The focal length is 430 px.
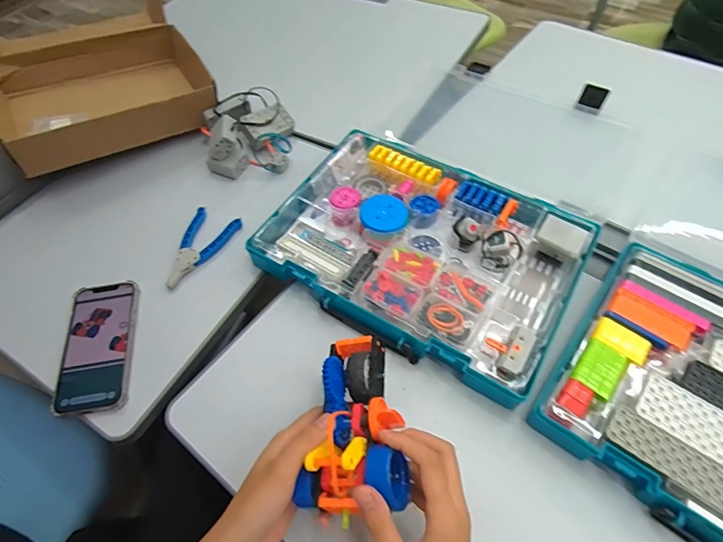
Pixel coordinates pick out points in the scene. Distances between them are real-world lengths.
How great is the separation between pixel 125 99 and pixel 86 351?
49.2cm

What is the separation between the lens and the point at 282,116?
0.69m

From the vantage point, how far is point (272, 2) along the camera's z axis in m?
1.02

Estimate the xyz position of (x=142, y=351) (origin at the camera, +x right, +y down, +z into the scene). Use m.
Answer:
(-0.258, 0.095, 0.486)

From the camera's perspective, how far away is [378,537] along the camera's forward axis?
12.22 inches

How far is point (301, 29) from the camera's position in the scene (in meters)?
1.02

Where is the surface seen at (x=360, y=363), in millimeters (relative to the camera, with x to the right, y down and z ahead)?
(-2, 86, 403)

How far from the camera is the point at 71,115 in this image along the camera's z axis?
69.9 centimetres

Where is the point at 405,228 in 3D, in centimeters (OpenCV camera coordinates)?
(5.5, -5.5, 56.1)

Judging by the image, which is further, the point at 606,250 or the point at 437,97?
the point at 437,97

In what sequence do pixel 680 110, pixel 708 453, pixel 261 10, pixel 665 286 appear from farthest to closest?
pixel 261 10, pixel 680 110, pixel 665 286, pixel 708 453

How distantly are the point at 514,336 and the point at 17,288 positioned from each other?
0.73m

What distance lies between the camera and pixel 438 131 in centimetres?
69.8

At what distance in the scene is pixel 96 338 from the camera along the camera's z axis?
48.7 cm

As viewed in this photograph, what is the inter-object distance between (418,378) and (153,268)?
550 millimetres

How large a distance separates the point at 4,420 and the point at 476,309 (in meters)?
0.81

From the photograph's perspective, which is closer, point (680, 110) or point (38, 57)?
point (38, 57)

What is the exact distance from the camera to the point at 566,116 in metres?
0.72

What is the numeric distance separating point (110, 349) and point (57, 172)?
0.31m

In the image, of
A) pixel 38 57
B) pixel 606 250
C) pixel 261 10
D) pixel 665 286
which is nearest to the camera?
pixel 665 286

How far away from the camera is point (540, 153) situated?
70.4 centimetres

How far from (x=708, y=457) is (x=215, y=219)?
606mm
